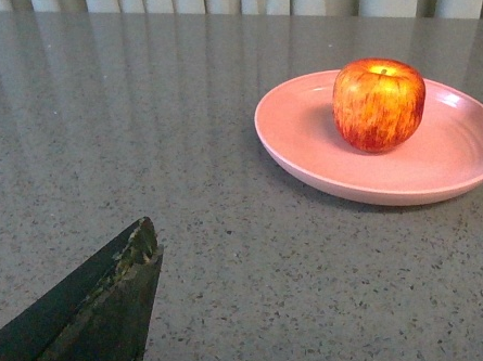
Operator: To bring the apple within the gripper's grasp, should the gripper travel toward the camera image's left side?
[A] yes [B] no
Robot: [B]
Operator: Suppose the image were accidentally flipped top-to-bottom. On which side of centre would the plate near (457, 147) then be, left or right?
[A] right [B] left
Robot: [A]
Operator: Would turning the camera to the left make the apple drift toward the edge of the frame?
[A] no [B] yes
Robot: [B]
